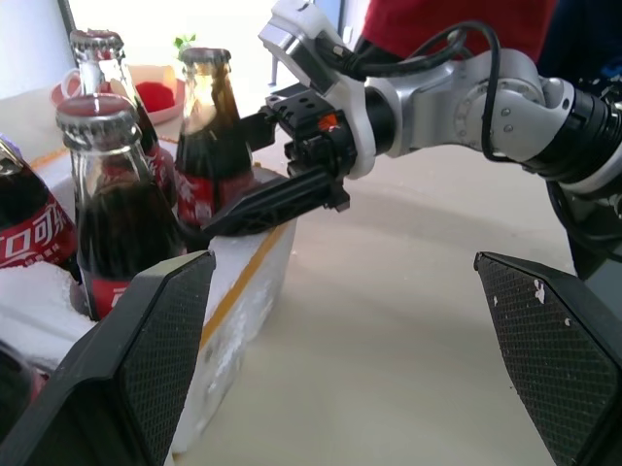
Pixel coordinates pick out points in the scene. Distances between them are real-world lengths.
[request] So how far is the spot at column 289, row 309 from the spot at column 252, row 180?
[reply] 11.8cm
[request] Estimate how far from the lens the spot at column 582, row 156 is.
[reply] 24.6cm
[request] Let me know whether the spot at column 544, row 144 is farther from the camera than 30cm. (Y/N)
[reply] N
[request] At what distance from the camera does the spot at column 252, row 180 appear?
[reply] 24.3cm
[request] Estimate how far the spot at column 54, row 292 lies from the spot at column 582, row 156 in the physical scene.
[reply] 32.0cm
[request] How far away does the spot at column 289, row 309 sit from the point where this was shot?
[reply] 31.1cm
